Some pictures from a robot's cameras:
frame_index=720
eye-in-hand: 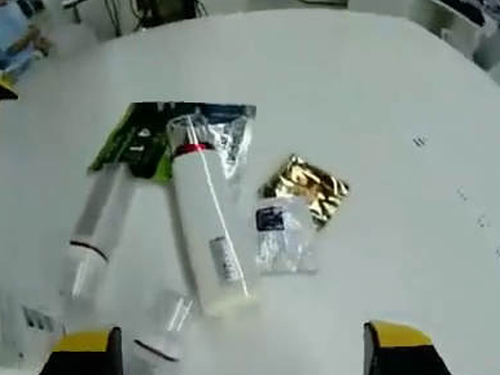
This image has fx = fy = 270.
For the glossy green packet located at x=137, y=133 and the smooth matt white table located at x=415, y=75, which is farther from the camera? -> The smooth matt white table is more distant.
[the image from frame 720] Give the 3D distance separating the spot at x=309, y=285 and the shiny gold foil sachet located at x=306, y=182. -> Around 9.4 cm, point to point.
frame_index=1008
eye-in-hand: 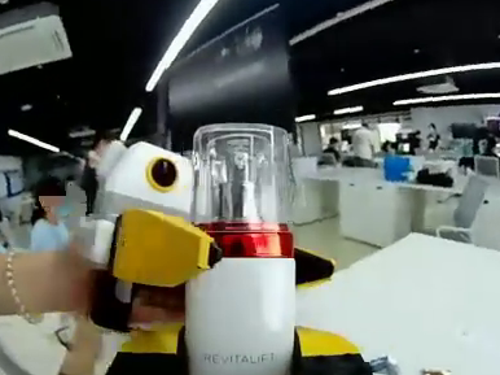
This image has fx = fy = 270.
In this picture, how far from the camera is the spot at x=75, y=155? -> Roughly 436.4 cm.
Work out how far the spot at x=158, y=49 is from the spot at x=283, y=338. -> Close to 368.7 cm.
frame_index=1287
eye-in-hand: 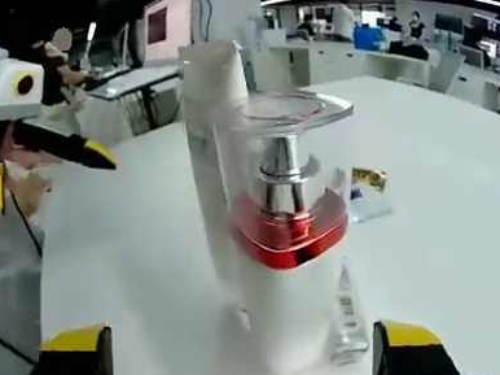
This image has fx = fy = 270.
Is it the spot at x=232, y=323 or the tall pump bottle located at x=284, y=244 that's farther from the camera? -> The spot at x=232, y=323 is further.
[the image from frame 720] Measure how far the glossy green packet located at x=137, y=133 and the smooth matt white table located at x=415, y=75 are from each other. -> It's about 47.1 cm.
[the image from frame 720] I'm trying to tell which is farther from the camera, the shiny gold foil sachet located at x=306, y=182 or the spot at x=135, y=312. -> It's the shiny gold foil sachet located at x=306, y=182.
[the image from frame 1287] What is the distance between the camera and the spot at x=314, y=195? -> Looks like 8.6 cm.
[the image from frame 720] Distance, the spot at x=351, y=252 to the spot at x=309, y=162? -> Roughly 9.7 cm in a straight line.
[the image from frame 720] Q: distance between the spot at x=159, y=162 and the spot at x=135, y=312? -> ~14.0 cm
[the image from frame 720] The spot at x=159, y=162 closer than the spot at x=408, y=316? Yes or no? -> no
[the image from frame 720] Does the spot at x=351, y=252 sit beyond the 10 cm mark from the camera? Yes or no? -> yes
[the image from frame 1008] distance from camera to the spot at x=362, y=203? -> Roughly 284.9 cm from the viewpoint.
